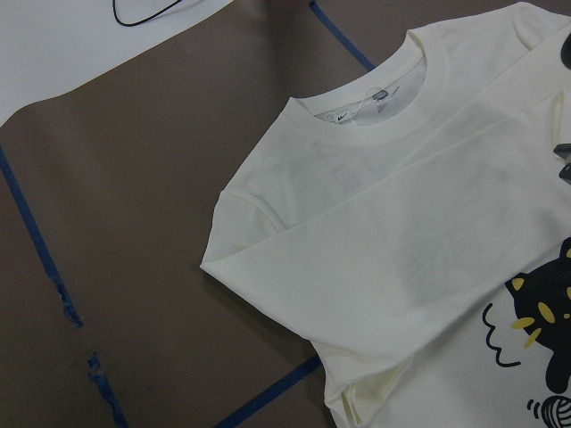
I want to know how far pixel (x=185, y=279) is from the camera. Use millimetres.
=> 390 mm
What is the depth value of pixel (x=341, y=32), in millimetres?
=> 491 mm
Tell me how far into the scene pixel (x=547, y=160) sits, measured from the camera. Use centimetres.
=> 40.7 cm
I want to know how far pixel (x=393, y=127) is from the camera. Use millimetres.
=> 438 mm
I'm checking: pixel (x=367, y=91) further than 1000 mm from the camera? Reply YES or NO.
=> NO
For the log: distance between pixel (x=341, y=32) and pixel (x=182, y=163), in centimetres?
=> 24.4 cm
